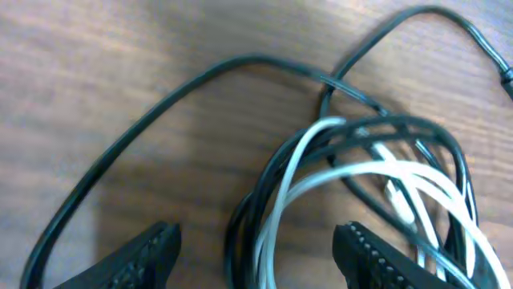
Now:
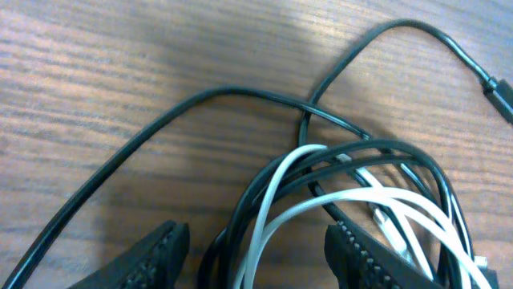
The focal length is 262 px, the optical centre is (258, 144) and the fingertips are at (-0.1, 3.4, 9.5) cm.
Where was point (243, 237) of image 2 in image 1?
[267, 202]
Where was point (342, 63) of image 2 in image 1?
[370, 43]
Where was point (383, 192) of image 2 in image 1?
[396, 165]
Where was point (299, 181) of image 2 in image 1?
[318, 153]
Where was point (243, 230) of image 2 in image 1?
[267, 195]
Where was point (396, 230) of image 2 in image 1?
[405, 202]
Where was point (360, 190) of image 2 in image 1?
[374, 164]
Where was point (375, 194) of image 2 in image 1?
[388, 168]
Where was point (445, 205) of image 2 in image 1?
[460, 184]
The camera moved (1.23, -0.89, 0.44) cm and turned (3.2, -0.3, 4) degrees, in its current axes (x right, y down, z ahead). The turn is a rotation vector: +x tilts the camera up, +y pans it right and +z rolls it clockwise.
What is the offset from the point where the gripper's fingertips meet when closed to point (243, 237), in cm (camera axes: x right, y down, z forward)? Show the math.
Match in image 1: (267, 202)
Lens distortion: small
Corrected for the turn = (267, 202) rotated by (-3.2, 0.3, -4) degrees = (273, 217)
Disparity in x = 273 - 243 = 30 px
Pixels from centre = 273 - 258 = 15 px
Depth = (focal length × move right - pixels from centre × move ahead) / disparity = (262 × 1.23 - 15 × 0.44) / 30 = (322.26 - 6.6) / 30 = 315.66 / 30 = 10.5 cm
Right of the camera = (x - centre x) × depth / focal length = (243 - 258) × 10.5 / 262 = -0.6 cm
Down from the camera = (y - centre y) × depth / focal length = (237 - 144) × 10.5 / 262 = 3.7 cm
Offset = (right, down, depth) - fingertips = (-0.6, 3.7, 10.5) - (-0.1, 3.4, 9.5) = (-0.5, 0.3, 1.0) cm
Would the fingertips close on that exact spot? maybe
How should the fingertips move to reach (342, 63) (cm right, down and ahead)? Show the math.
Match in image 1: (370, 43)
Lens distortion: small, but the parallax is too slight for a reliable depth
Depth ≈ 14.2 cm
Right of the camera = (x - centre x) × depth / focal length = (342 - 258) × 14.2 / 262 = 4.6 cm
Down from the camera = (y - centre y) × depth / focal length = (63 - 144) × 14.2 / 262 = -4.4 cm
Offset = (right, down, depth) - fingertips = (4.6, -4.4, 14.2) - (-0.1, 3.4, 9.5) = (4.7, -7.8, 4.7) cm
Would the fingertips close on that exact spot? no
